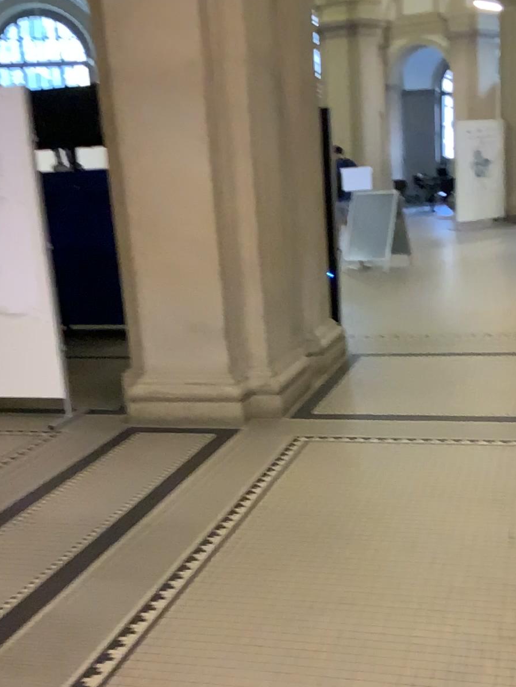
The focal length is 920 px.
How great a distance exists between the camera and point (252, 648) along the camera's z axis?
273cm

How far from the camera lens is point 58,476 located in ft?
14.5

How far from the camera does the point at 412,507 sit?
3.74 m

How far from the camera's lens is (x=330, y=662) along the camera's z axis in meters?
2.63

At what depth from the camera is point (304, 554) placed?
11.0 feet

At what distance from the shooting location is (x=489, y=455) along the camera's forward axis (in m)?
4.30

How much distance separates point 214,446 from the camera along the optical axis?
4.73 m

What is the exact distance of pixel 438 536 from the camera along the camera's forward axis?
343 cm

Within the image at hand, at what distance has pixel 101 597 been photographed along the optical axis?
3.13m
